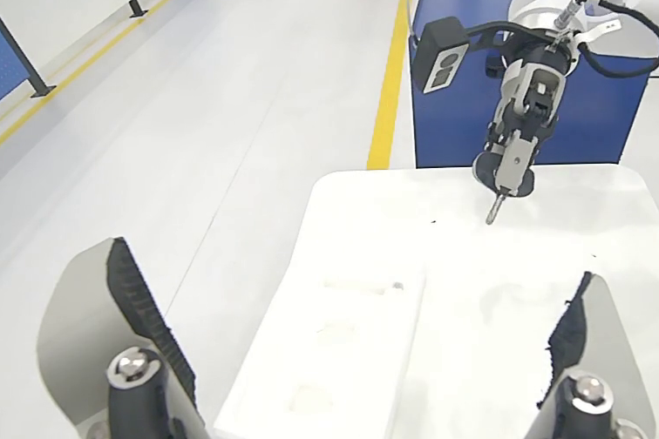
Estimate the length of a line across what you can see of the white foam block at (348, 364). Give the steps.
Actual size ≈ 20.2 cm
Endpoints: (252, 343), (403, 376)
Size in pixels = √((403 − 252)² + (376 − 343)²) = 155 px
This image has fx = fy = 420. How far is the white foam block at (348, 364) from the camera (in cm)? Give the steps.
Distance from the camera = focal length × actual size ÷ size in pixels = 420 × 20.2 ÷ 155 = 54.7 cm
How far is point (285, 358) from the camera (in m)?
0.538
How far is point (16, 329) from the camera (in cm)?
147.4
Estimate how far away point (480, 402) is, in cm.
50.0
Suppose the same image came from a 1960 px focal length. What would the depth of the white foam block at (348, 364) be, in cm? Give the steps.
Distance from the camera = focal length × actual size ÷ size in pixels = 1960 × 20.2 ÷ 155 = 255.4 cm
